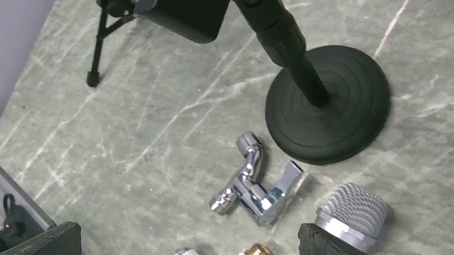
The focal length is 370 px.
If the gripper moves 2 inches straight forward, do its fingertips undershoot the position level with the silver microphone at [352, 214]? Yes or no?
Yes.
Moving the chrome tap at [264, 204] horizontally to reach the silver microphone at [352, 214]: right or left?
Right.
